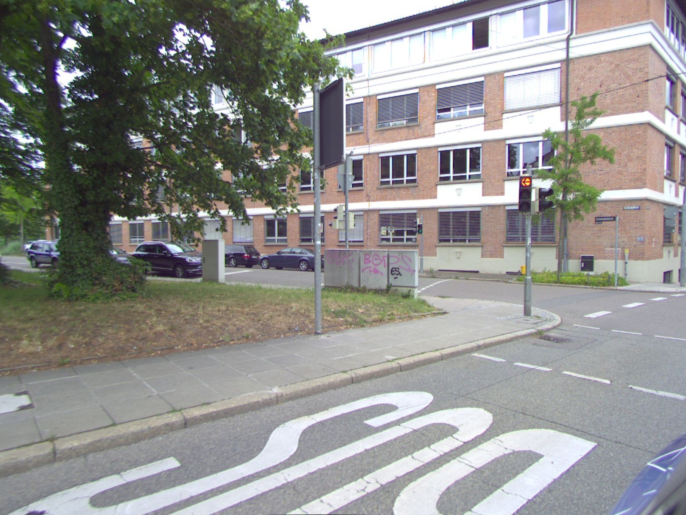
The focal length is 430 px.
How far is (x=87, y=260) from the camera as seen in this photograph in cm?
789

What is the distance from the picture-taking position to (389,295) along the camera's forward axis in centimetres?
1122

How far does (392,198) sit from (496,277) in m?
8.62

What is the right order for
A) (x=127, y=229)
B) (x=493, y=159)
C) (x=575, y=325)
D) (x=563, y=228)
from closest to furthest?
(x=575, y=325) < (x=563, y=228) < (x=493, y=159) < (x=127, y=229)

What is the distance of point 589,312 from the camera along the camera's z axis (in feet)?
36.5

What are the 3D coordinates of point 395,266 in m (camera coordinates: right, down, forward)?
(1.43, 0.25, 11.98)

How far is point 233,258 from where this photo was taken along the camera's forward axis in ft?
90.9

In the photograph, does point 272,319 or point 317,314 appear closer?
point 272,319

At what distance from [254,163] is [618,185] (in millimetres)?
21251

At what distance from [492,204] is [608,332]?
57.8ft

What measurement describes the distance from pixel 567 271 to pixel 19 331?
2171 centimetres

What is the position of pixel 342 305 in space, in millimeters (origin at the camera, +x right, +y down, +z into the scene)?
(-28, 982, 9013)

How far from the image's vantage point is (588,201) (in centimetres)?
1879

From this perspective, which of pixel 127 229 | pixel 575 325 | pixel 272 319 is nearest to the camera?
pixel 272 319

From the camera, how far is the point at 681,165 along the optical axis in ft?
87.5

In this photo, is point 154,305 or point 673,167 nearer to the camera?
point 154,305

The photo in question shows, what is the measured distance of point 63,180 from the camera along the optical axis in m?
7.62

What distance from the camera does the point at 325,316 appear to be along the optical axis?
8.01 metres

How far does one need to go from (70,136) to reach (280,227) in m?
30.8

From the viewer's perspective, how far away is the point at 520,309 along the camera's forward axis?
10992 mm

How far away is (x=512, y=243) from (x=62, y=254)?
74.6 feet

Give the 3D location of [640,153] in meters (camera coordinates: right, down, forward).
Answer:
(14.91, -5.03, 22.23)

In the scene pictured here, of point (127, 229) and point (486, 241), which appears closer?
point (486, 241)
